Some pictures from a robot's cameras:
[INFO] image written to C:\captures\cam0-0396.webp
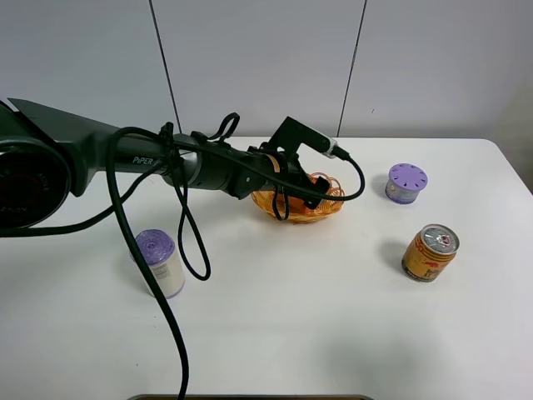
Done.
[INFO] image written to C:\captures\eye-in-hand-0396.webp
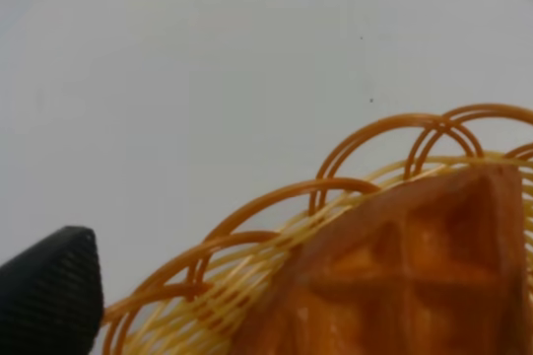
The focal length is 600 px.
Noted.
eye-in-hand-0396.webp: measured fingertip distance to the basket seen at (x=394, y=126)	12 centimetres
